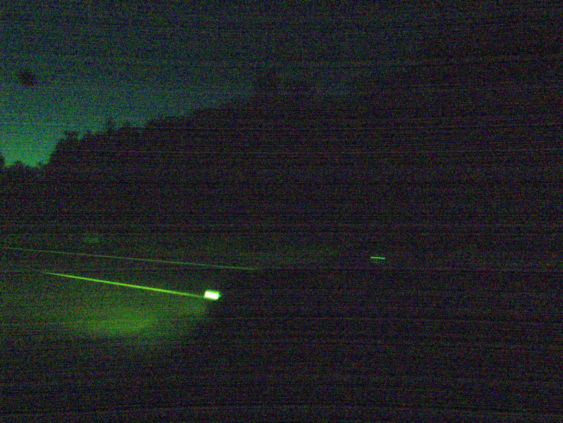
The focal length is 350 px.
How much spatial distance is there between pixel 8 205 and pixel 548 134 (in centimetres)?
5686

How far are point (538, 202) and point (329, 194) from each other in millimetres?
9396

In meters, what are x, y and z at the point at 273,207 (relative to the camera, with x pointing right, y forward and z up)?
(-0.50, 20.89, 0.23)

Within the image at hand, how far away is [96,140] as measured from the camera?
5707 cm

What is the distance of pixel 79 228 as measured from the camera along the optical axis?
2878 cm

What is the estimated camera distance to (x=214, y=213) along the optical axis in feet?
77.5

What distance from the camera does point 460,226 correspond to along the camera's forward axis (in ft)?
48.1

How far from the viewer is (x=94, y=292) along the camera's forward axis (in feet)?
26.1

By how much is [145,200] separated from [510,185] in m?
25.8

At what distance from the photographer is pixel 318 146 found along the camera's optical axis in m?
23.5

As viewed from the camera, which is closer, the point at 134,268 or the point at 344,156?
the point at 134,268

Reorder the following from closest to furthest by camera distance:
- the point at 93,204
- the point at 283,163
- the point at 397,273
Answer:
the point at 397,273 → the point at 283,163 → the point at 93,204

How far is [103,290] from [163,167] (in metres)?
23.2

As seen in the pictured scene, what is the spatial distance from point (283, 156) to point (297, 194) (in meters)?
6.60

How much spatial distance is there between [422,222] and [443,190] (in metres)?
2.07

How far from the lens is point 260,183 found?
2528 centimetres

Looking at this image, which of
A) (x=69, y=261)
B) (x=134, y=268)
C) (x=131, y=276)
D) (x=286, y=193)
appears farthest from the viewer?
(x=286, y=193)

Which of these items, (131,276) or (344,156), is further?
(344,156)

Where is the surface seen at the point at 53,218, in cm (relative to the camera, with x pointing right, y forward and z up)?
(-2255, 3465, -71)

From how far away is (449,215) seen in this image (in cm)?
1514

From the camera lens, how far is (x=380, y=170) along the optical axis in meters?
18.6

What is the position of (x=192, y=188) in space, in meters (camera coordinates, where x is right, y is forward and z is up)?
(-7.05, 27.63, 1.75)

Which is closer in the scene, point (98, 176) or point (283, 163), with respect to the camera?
point (283, 163)
